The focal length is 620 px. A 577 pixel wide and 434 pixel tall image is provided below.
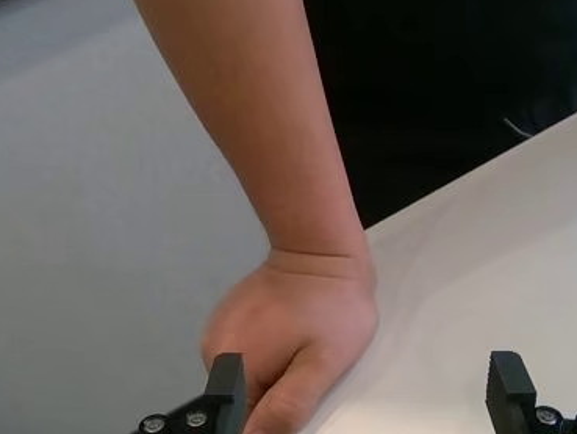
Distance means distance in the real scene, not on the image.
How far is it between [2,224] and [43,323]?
0.24 meters

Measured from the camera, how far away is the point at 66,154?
1.20m

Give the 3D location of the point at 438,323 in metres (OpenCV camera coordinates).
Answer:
(0.077, 0.054, 0.308)

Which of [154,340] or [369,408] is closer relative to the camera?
[369,408]

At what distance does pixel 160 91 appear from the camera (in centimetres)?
119.8

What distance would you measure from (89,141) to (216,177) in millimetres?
260

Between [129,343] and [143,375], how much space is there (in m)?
0.10

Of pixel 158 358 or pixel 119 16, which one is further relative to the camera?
pixel 158 358

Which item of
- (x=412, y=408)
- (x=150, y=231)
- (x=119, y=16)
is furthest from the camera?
(x=150, y=231)

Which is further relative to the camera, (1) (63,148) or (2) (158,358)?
(2) (158,358)

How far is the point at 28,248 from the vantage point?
1.26m

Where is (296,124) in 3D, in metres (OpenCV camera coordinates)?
(0.004, -0.045, 0.300)

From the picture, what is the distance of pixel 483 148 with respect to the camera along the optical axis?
0.50m

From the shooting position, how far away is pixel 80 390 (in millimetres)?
1441

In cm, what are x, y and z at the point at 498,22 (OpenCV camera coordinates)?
(14.8, -13.7, 42.2)

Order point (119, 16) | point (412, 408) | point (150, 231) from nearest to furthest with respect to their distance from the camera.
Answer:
point (412, 408) < point (119, 16) < point (150, 231)

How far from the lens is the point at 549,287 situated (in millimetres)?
295

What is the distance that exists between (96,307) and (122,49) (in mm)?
560

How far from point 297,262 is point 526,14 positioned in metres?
0.25

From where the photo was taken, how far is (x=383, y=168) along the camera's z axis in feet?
1.74

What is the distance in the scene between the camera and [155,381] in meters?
1.49

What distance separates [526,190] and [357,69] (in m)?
0.17

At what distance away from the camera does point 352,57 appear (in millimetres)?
458
